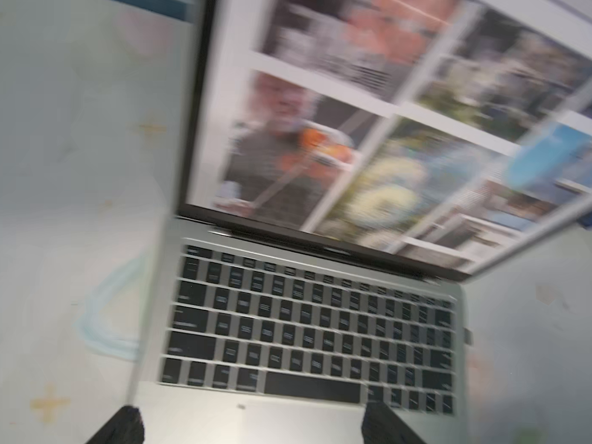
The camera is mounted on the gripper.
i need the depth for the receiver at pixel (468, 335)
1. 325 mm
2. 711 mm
1. 325 mm
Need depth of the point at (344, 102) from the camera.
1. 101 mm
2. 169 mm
2. 169 mm
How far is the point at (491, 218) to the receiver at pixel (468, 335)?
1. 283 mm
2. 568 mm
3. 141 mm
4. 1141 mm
3. 141 mm
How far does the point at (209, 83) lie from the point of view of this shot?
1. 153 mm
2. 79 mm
1. 153 mm
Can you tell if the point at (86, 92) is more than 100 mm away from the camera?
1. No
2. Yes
2. Yes
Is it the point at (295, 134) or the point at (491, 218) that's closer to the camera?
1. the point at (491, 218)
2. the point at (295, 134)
2. the point at (295, 134)
